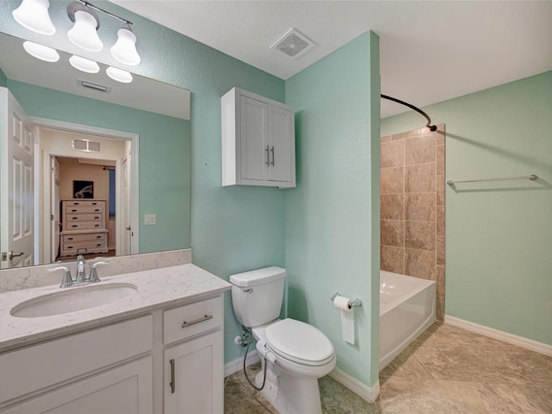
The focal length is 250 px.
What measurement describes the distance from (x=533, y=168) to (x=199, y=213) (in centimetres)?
283

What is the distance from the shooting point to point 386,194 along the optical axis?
3159mm

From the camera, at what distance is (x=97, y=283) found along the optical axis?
4.17 ft

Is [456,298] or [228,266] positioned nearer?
[228,266]

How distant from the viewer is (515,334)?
7.37 feet

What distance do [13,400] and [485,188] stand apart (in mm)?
3371

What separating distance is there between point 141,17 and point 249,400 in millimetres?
2493

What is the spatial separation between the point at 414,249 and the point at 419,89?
1.71 meters

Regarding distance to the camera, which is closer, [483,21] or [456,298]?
[483,21]

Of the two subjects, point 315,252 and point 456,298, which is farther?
point 456,298

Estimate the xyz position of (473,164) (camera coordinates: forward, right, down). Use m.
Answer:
(2.47, 1.97, -0.42)

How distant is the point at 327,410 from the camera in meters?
1.54

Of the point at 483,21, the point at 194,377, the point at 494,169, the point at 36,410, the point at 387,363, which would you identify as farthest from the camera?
the point at 494,169

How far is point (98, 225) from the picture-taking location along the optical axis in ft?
4.70

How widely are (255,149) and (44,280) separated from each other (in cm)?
139

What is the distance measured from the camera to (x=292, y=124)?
200 centimetres

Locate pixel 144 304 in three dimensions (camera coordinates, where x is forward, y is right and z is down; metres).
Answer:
(1.01, -0.54, 0.40)

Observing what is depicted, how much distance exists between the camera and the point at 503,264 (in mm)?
2307

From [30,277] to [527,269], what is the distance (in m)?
3.55

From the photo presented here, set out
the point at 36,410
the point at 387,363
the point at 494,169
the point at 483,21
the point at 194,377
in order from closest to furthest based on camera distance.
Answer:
1. the point at 36,410
2. the point at 194,377
3. the point at 483,21
4. the point at 387,363
5. the point at 494,169

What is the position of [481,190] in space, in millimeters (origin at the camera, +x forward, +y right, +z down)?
(2428, 2006, -157)

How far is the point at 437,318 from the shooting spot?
269 centimetres

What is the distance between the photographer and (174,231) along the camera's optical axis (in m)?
1.64
